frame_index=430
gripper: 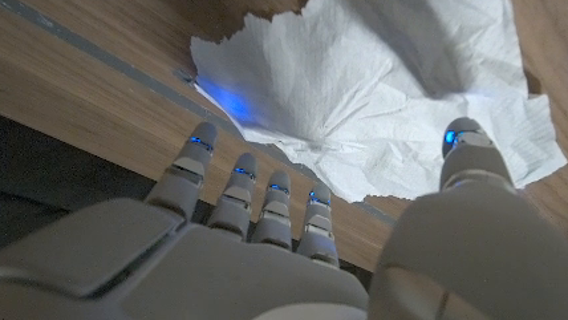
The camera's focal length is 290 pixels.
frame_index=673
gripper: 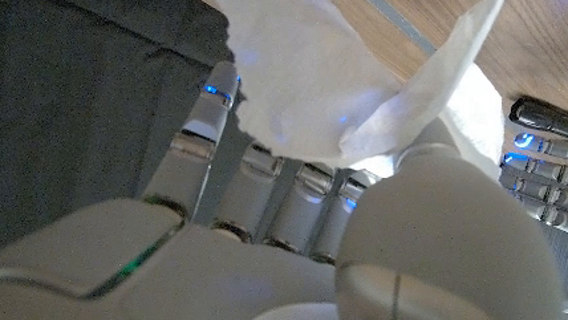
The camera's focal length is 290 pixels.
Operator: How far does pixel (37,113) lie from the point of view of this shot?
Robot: The range from the camera to pixel (37,113) is 514 millimeters.
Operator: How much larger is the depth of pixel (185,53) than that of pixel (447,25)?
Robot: Behind pixel (447,25), at a greater camera distance, sits pixel (185,53), by 278 millimeters.
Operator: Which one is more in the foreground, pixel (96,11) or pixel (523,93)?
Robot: Between pixel (96,11) and pixel (523,93), the lens is nearest to pixel (523,93).
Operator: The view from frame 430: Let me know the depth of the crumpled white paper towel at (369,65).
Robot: From the lens, the crumpled white paper towel at (369,65) is about 150 millimeters away.
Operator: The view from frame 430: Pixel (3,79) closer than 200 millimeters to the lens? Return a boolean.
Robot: false
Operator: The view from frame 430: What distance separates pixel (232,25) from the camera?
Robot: The camera is separated from pixel (232,25) by 161 millimeters.
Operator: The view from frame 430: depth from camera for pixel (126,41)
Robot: In camera coordinates, pixel (126,41) has a depth of 203 millimeters.
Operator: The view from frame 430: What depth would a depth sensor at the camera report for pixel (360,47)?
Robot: Looking through the camera, pixel (360,47) is about 143 millimeters away.
